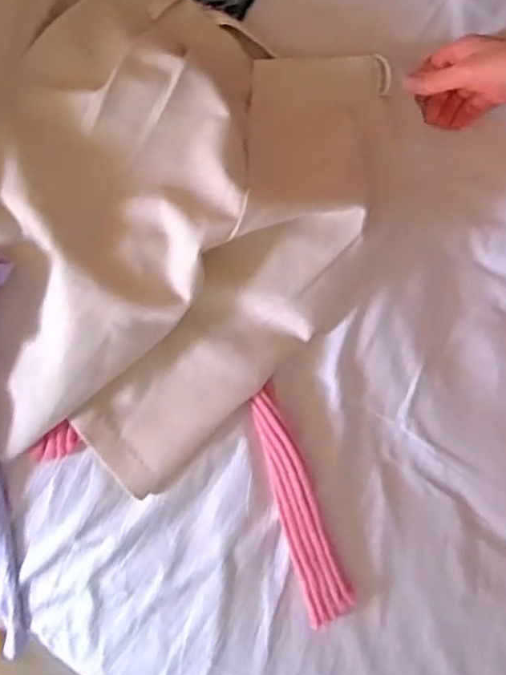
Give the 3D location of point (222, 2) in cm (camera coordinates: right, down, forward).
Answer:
(-2.7, -33.2, 52.2)

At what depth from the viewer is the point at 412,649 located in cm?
53.9

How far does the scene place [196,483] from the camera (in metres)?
0.518

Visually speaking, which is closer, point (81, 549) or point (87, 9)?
point (87, 9)

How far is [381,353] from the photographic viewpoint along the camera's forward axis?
53.5cm

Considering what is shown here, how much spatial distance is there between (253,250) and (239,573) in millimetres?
259

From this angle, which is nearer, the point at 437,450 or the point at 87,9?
the point at 87,9

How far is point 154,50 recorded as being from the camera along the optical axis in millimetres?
447

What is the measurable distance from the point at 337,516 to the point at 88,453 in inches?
8.16

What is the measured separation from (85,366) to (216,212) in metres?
0.162

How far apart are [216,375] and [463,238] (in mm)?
257

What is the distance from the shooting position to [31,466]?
50.8 cm

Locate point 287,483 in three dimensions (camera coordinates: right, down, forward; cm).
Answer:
(2.3, 11.0, 51.3)

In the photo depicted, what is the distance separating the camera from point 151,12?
0.478m

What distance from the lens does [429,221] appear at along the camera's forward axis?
54.3cm

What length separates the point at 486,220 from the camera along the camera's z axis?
0.556m

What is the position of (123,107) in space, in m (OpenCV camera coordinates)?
(-0.108, -0.194, 0.451)

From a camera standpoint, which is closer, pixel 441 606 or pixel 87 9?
pixel 87 9

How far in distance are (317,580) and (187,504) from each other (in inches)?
4.40

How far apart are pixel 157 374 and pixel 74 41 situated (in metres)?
0.297

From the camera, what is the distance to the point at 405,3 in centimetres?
56.0
